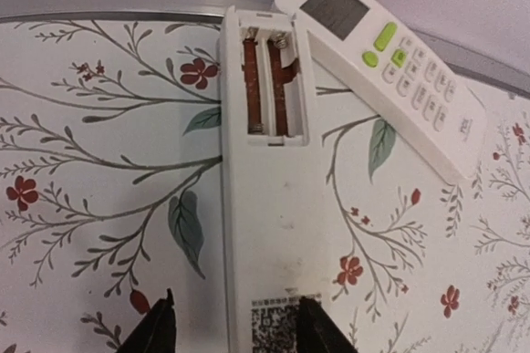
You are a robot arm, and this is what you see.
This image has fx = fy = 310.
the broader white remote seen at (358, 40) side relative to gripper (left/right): Right
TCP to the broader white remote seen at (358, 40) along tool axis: 87 mm
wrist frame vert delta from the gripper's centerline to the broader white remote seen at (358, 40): Up: 78 mm
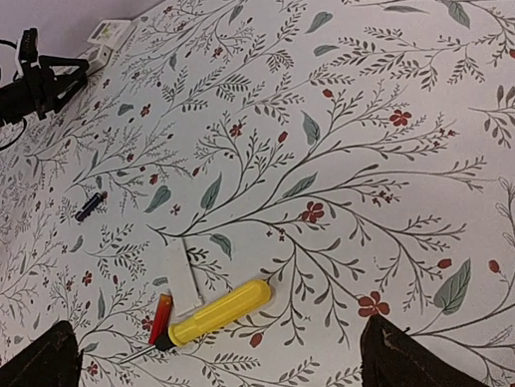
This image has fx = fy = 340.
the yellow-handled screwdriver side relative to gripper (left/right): Right
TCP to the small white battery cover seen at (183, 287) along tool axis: 127 mm
